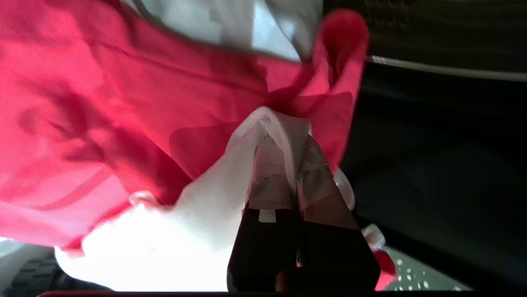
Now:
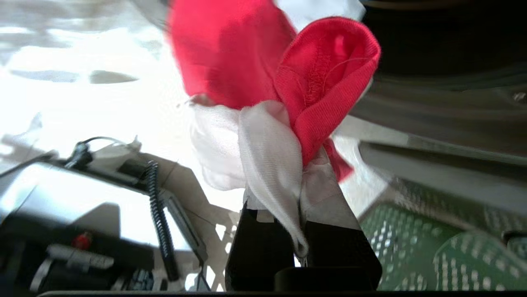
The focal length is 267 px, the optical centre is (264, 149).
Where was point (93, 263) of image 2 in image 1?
out of view
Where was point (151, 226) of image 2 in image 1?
out of view
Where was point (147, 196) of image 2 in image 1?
out of view
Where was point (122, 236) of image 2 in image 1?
out of view
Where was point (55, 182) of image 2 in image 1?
out of view
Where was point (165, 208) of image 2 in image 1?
out of view
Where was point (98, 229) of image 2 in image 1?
out of view
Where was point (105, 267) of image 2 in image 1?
out of view
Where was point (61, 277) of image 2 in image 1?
out of view
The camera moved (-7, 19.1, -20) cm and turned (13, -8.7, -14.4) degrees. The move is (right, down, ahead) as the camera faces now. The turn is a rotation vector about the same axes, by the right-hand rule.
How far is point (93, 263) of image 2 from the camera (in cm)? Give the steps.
In image 1: out of view, so can't triangulate
Estimated depth ≈ 52.5 cm
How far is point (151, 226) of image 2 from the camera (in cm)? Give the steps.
In image 1: out of view, so can't triangulate
Estimated depth ≈ 51.7 cm
